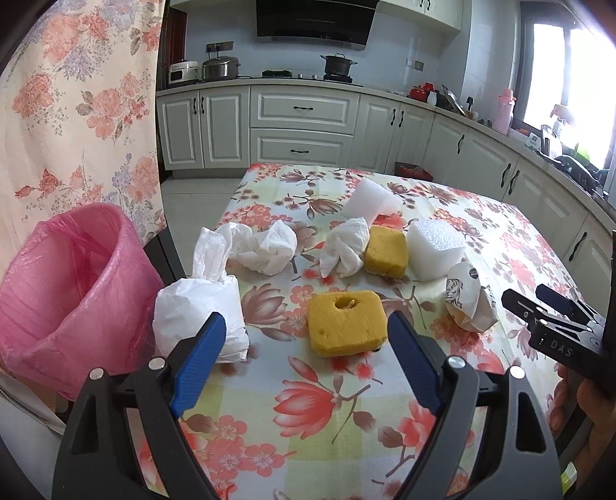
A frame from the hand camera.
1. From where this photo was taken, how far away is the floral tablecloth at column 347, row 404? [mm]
around 164 millimetres
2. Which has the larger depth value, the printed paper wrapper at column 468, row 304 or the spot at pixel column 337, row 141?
the spot at pixel column 337, row 141
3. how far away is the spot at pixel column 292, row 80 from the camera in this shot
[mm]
around 1240 millimetres
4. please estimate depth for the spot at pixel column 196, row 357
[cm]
around 8.2 centimetres
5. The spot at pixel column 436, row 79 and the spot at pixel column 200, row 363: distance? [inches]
around 99.1 inches
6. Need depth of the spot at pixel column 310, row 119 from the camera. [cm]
around 144.6 centimetres
